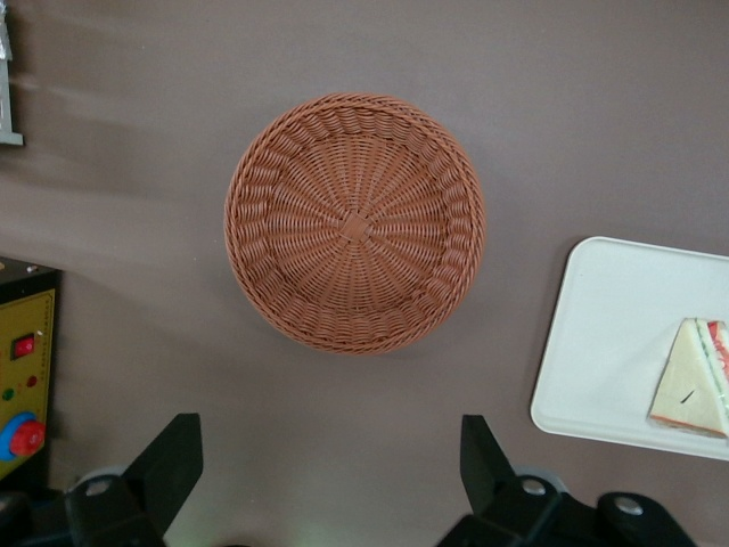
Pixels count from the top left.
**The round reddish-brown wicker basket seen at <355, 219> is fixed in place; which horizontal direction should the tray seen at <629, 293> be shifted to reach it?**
left

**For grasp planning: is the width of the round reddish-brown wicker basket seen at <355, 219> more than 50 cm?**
no

